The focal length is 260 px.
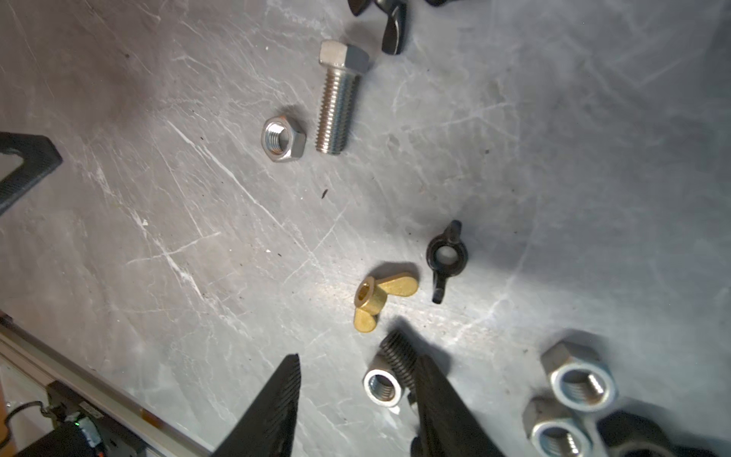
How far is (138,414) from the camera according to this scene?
29.9 cm

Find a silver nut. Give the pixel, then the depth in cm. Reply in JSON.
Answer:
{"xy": [382, 389], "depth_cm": 15.6}

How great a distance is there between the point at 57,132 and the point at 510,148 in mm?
406

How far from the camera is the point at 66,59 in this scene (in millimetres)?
234

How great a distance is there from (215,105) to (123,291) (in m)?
0.218

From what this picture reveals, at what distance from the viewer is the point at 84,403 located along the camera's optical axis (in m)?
0.328

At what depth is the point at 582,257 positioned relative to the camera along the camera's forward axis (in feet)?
0.383

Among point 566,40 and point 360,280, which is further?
point 360,280

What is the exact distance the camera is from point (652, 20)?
0.097 metres

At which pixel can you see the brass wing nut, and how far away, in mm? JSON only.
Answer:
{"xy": [379, 302], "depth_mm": 140}

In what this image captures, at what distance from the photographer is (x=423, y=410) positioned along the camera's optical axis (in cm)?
8.6

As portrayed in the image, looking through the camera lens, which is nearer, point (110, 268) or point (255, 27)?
point (255, 27)

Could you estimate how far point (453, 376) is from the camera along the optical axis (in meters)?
0.148

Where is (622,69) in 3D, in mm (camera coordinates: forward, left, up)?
(102, -106, 57)

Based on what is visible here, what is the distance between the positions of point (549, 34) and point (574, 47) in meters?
0.011

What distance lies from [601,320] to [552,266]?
31 millimetres

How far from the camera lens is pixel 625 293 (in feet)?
0.371

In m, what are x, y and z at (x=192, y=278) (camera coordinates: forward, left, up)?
(0.218, 0.140, -0.045)

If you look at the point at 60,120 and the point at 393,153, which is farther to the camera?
the point at 60,120

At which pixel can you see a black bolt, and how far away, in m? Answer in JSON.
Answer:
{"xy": [396, 354], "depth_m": 0.144}
